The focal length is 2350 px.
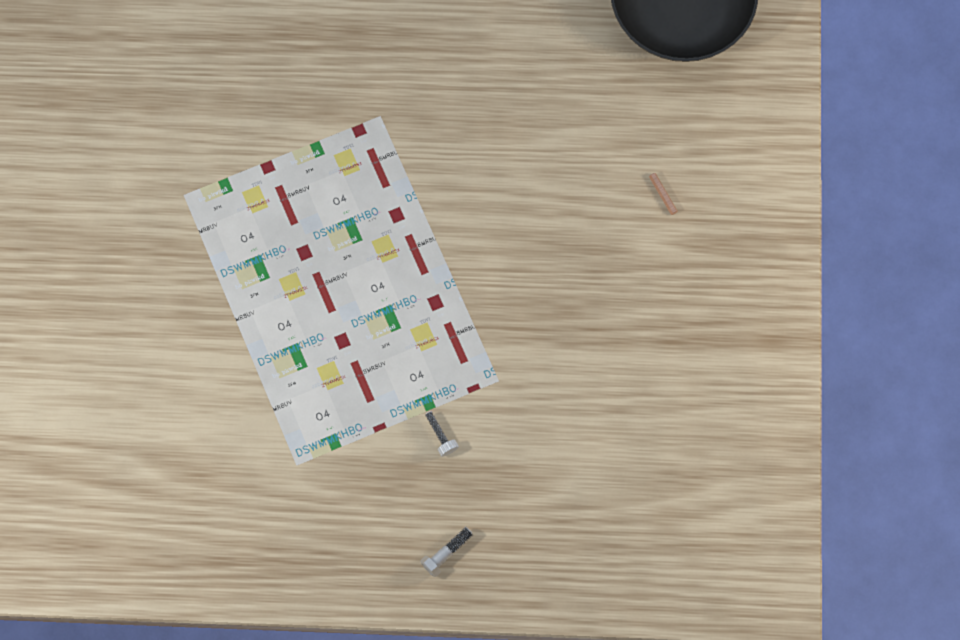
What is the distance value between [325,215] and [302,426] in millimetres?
214

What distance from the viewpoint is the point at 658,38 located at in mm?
2357

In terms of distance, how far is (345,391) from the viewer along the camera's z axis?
2.262 metres

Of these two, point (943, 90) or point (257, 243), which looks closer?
point (257, 243)

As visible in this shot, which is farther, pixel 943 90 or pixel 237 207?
pixel 943 90

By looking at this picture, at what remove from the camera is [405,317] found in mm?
2282

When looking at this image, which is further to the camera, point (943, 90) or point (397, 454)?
point (943, 90)

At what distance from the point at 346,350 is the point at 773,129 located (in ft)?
1.567

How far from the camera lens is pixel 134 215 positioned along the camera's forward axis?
91.07 inches

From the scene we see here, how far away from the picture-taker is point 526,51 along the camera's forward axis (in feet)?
7.743

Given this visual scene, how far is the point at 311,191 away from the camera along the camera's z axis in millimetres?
2319

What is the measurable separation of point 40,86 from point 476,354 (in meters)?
0.517

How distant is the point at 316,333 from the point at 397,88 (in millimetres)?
265

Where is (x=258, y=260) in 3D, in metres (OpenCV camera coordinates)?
(-0.216, -0.058, 2.299)

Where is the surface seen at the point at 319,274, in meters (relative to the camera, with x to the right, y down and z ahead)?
(-0.156, -0.044, 2.295)

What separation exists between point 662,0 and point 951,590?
1.010 metres

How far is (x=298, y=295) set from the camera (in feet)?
7.510

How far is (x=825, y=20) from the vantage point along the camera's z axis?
3.226 metres

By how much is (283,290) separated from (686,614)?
49.8cm

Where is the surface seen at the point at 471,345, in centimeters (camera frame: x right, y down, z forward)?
(-0.8, 2.5, 227.4)

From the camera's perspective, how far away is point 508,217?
7.581ft
